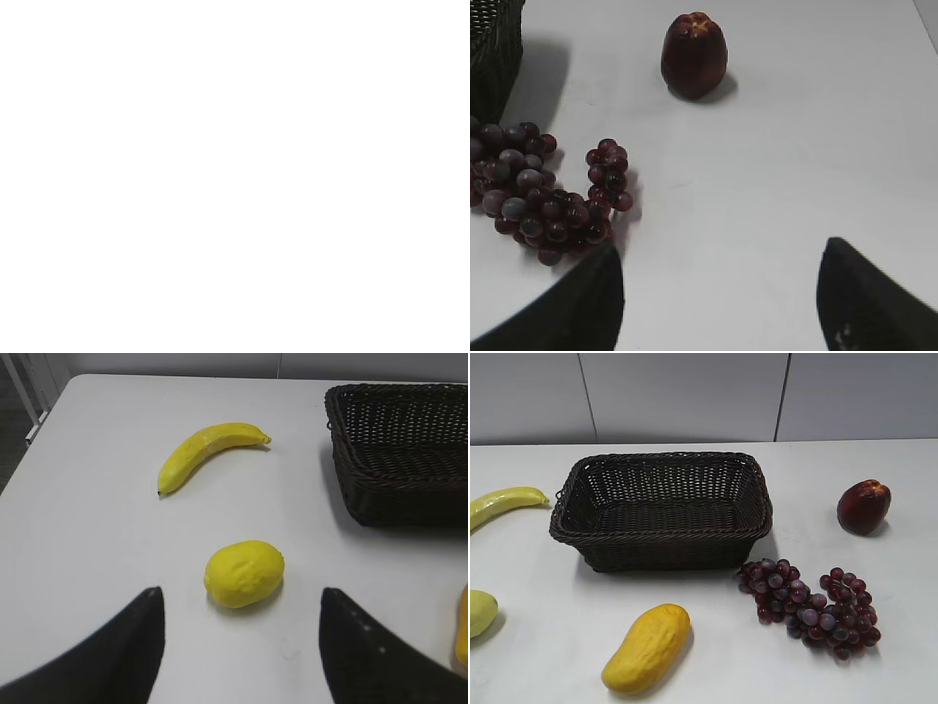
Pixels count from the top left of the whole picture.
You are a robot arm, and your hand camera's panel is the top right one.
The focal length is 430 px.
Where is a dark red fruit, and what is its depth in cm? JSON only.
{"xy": [694, 54], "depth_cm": 47.0}
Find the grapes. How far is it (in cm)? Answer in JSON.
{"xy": [531, 189], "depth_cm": 36.5}
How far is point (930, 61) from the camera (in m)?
0.552
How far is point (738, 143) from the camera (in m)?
0.467
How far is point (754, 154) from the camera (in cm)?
45.6
